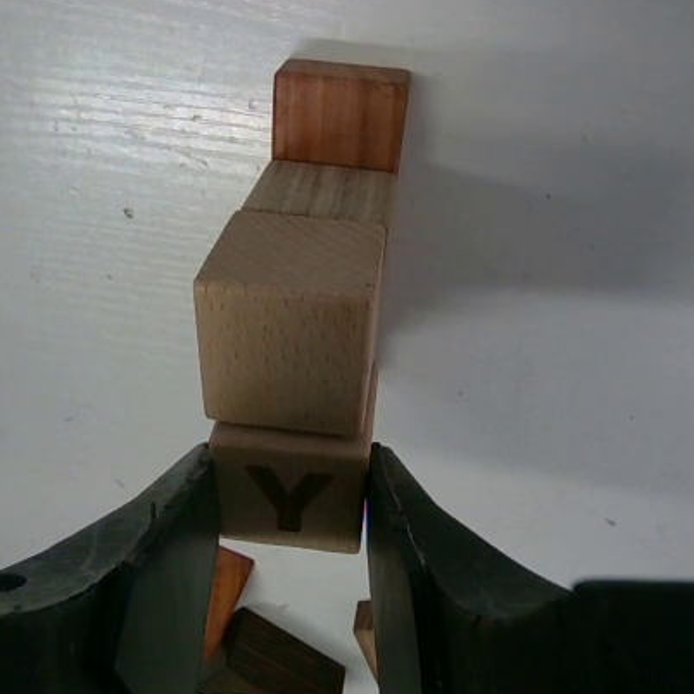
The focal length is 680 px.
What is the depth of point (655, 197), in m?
0.16
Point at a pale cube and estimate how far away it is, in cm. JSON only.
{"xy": [287, 320], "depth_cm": 11.3}
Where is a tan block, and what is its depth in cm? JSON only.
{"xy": [321, 190], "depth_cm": 14.3}
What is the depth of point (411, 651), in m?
0.07
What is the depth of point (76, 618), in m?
0.06
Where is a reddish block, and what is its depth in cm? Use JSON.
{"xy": [340, 116], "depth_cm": 15.1}
